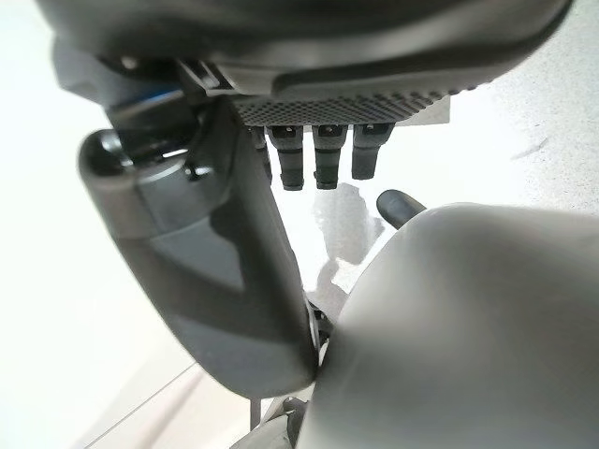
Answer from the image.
Compared with pixel column 530, row 424, is pixel column 556, row 64 closer to the camera? True or false?
Answer: false
Quick one: how much further out is pixel column 553, row 142 than pixel column 244, row 313?
Answer: 499 millimetres behind.
Please verify whether the lens is less than 100 millimetres from pixel column 264, row 99. True or false?
Answer: true
What's the depth of pixel column 575, row 68 in this frame?
Answer: Its depth is about 541 millimetres.
Depth estimate for pixel column 276, row 99, please.
Answer: That's 65 millimetres.
Pixel column 556, row 64 from pixel column 575, row 68, distance?
Answer: Just about 38 millimetres.
What is the direct line distance between pixel column 553, row 142 and pixel column 530, row 424?
Answer: approx 723 millimetres
